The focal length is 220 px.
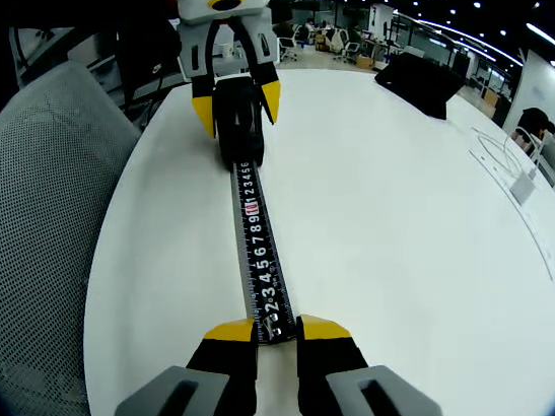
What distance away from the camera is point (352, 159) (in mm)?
235

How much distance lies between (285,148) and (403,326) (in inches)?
8.49

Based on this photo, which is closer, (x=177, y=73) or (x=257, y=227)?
(x=257, y=227)

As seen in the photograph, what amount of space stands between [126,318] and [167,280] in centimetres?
4.8

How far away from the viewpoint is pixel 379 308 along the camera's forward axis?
127mm

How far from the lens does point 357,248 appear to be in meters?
0.160

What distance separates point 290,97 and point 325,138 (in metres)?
0.152

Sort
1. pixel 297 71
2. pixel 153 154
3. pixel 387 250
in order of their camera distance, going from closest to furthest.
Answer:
pixel 387 250 < pixel 153 154 < pixel 297 71

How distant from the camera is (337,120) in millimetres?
301

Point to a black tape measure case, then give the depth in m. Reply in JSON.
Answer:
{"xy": [238, 112], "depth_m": 0.185}

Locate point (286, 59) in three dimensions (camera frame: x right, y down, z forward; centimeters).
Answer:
(20.1, -296.2, 355.8)

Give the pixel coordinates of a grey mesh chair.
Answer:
[24,231]

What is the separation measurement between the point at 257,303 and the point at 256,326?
28 millimetres

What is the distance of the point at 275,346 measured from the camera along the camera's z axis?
0.114 m

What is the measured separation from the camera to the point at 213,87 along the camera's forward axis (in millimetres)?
183

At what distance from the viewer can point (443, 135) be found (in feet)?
1.009

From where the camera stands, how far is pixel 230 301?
0.134 m

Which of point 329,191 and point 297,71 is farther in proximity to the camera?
point 297,71

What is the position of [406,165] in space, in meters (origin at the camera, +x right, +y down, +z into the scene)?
(0.161, -0.054, 0.233)
